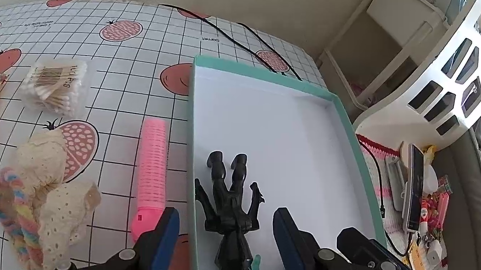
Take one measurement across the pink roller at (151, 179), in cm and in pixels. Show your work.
True span ≈ 2.1 cm
Edges: (137, 178), (165, 181)
Apparent span = √((165 − 137)² + (181 − 178)²) = 28 px
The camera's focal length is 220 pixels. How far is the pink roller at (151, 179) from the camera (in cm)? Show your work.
Distance = focal length × true span / apparent span = 220 × 2.1 / 28 = 16.5 cm
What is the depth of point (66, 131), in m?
0.173
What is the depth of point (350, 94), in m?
0.400
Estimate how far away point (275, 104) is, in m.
0.286
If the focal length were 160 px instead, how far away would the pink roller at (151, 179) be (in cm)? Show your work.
Distance = focal length × true span / apparent span = 160 × 2.1 / 28 = 12.0 cm
